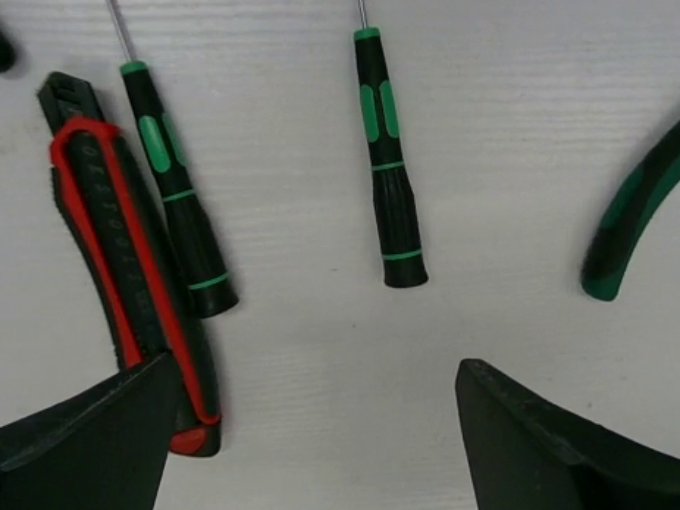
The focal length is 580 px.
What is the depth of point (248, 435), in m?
0.259
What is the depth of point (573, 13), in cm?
21.6
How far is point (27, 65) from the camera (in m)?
0.209
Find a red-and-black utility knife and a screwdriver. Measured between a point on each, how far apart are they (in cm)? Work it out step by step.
Red-and-black utility knife: at (102, 196), depth: about 21.3 cm
Screwdriver: at (395, 207), depth: about 22.2 cm
Gap across the image: about 11.0 cm
Depth gap = 22.2 - 21.3 = 0.9 cm
Straight-line distance = sqrt(gap across the image^2 + depth gap^2) = sqrt(11.0^2 + 0.9^2) = 11.0 cm
